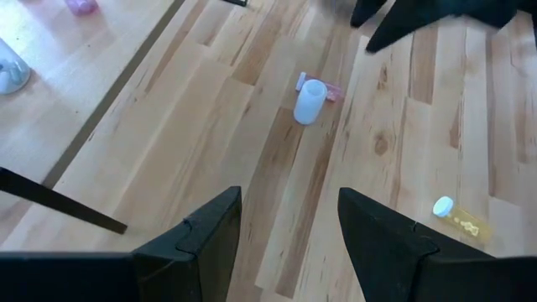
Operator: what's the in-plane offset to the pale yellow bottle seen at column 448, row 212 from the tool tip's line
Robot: Right 215 millimeters; down 132 millimeters.
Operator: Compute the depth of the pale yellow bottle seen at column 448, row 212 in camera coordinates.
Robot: 341 millimeters.
